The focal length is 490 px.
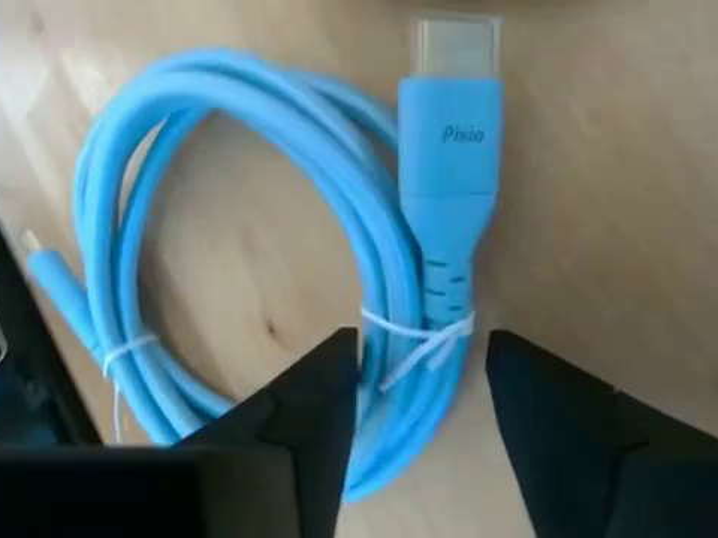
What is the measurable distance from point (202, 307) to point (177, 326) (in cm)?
1.6

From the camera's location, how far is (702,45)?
78 millimetres

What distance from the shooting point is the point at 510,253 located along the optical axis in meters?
0.10

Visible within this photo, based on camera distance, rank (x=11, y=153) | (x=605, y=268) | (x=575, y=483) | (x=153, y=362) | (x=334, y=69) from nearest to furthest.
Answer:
(x=575, y=483) → (x=605, y=268) → (x=334, y=69) → (x=153, y=362) → (x=11, y=153)

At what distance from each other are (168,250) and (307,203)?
62 millimetres

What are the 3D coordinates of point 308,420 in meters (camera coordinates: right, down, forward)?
(-0.007, 0.020, 0.065)

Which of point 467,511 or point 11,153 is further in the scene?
point 11,153

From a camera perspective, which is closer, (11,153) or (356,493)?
(356,493)

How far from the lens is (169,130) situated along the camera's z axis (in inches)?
5.47

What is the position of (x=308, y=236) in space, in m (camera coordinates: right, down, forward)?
(-0.013, -0.009, 0.131)

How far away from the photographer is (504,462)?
0.11 metres

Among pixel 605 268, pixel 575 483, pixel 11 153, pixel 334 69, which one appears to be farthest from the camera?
pixel 11 153

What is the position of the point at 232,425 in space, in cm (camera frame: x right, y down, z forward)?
(-1.6, 2.0, 6.4)

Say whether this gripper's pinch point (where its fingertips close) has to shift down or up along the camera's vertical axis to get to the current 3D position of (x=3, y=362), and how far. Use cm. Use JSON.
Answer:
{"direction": "down", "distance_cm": 2.2}

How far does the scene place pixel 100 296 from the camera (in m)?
0.15

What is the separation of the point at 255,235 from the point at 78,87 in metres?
0.09

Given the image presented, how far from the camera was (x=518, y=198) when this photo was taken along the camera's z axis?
0.325 feet

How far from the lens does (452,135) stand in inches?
3.27

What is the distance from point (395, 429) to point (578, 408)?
0.05 metres

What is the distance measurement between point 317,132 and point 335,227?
0.099 ft

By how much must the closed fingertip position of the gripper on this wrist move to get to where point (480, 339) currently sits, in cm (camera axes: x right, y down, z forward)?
(1.2, -0.2, 0.1)

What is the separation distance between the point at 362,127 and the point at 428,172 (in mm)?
30

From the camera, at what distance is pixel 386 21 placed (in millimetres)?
108

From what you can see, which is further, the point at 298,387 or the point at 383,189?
the point at 383,189

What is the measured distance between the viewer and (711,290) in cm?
8.3

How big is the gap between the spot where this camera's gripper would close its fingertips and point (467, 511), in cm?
4.6

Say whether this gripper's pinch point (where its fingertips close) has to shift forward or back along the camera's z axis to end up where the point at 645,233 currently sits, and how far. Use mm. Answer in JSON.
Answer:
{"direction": "back", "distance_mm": 21}
